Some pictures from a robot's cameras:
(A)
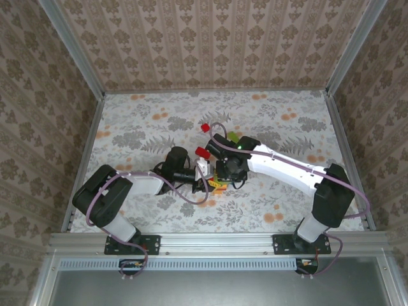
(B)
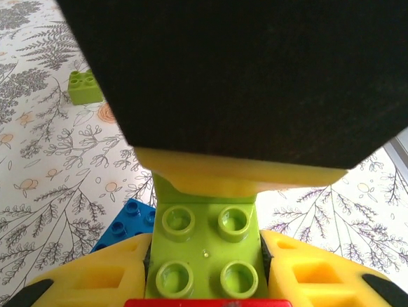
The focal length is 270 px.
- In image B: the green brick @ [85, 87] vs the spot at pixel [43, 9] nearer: the green brick @ [85, 87]
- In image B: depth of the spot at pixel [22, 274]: 17.3 cm
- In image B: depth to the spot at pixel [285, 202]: 21.1 cm
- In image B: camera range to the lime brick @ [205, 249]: 7.5 cm
